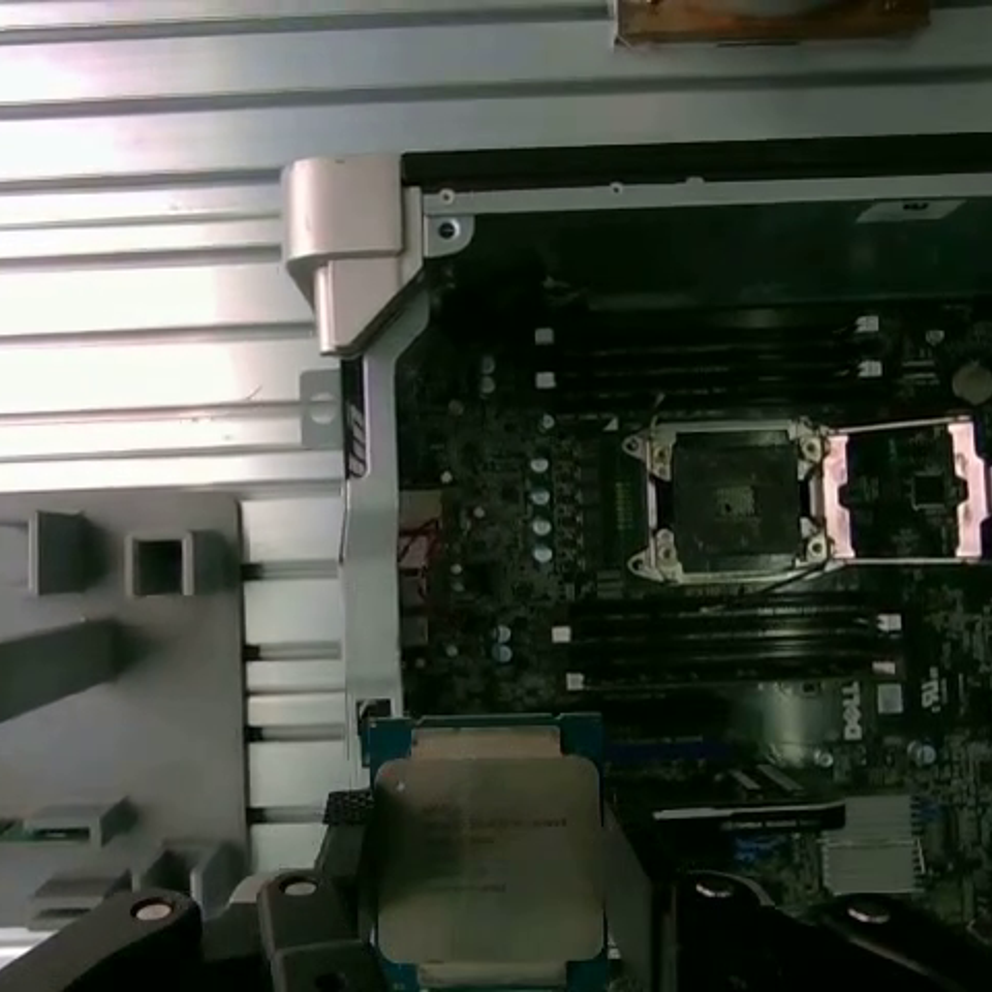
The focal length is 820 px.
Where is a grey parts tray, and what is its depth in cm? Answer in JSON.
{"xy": [23, 660], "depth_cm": 31.1}
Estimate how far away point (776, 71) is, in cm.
41.4
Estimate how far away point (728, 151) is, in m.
0.238
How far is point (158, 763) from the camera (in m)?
0.395
